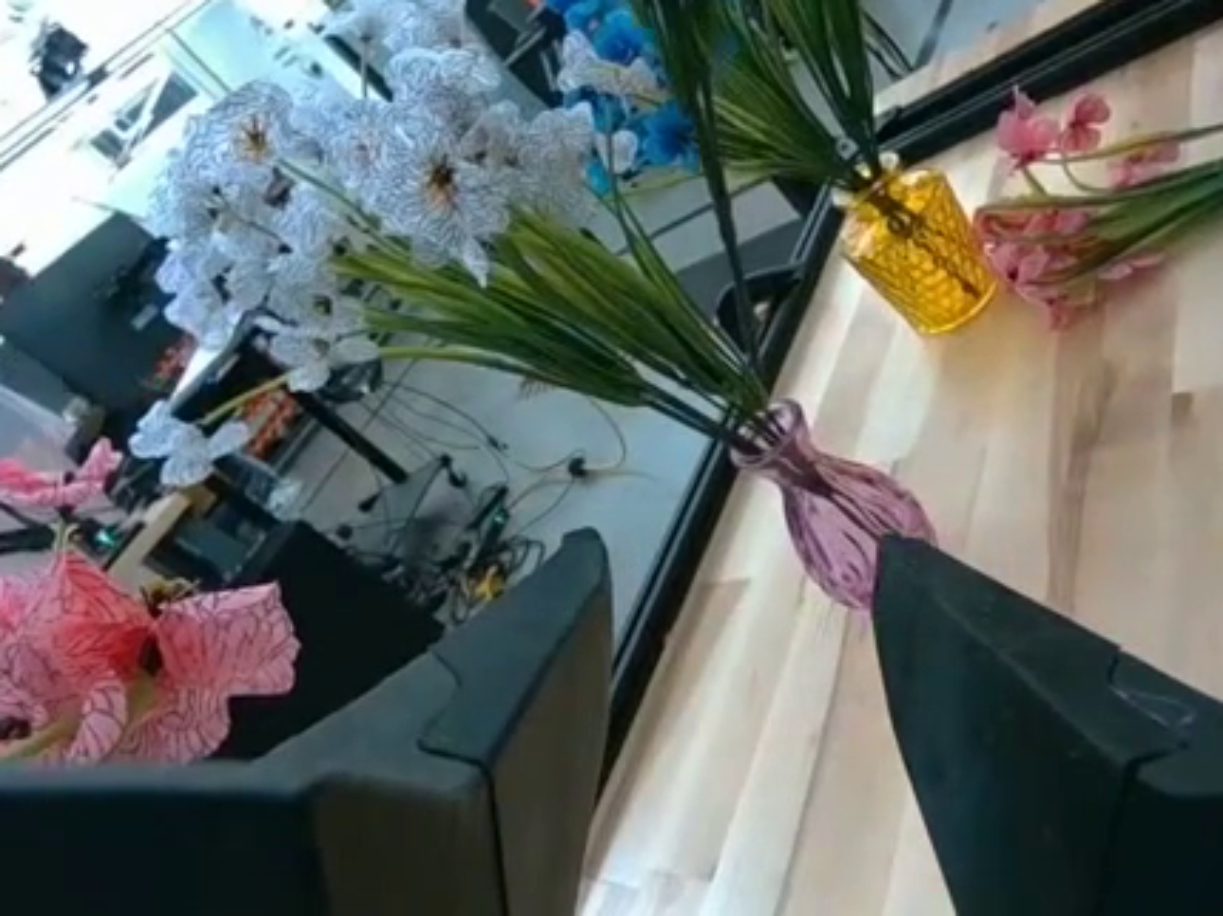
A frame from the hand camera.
From the image, estimate how long the yellow vase at pixel (x=911, y=246) really is.
A: 10 centimeters B: 19 centimeters C: 38 centimeters
=> A
The yellow vase at pixel (x=911, y=246) is how far from the camera?
A: 114 centimeters B: 246 centimeters C: 531 centimeters D: 53 centimeters
=> D
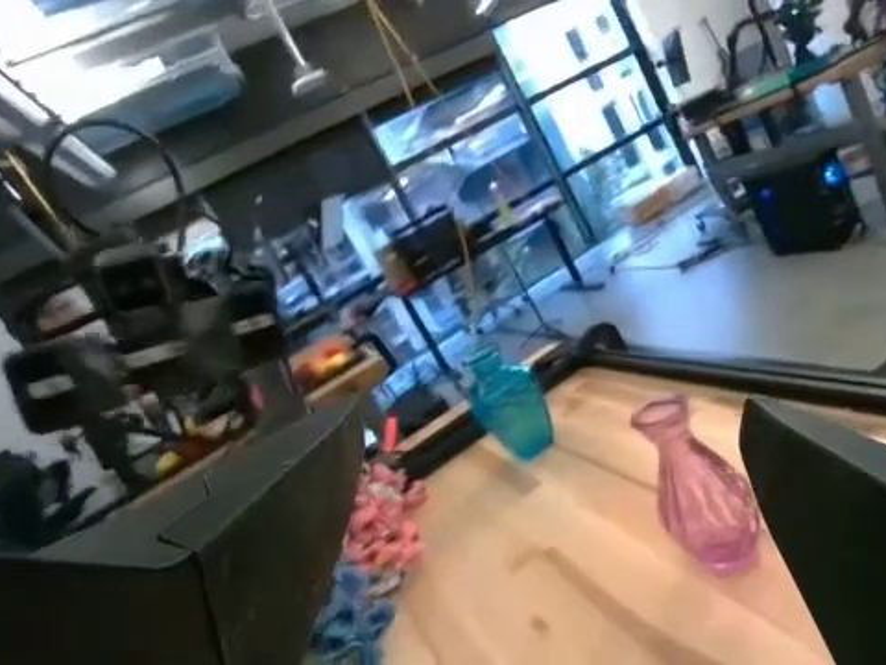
From the image, estimate how long the blue vase at pixel (x=506, y=398) really is.
A: 13 centimeters B: 20 centimeters
=> A
The blue vase at pixel (x=506, y=398) is how far from the camera?
A: 34 centimeters B: 63 centimeters C: 118 centimeters D: 18 centimeters
=> B
